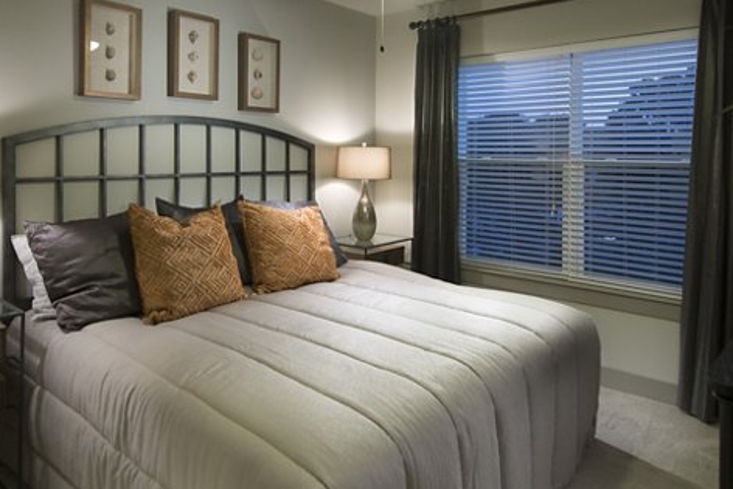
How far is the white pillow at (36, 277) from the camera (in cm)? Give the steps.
Endpoints: (20, 233), (45, 320)
Actual size: about 41.2 cm
Size in pixels = sqrt((45 - 20)^2 + (320 - 233)^2) = 91 px
Focal length: about 570 px
Distance = focal length * actual size / size in pixels = 570 * 41.2 / 91 = 258.1 cm
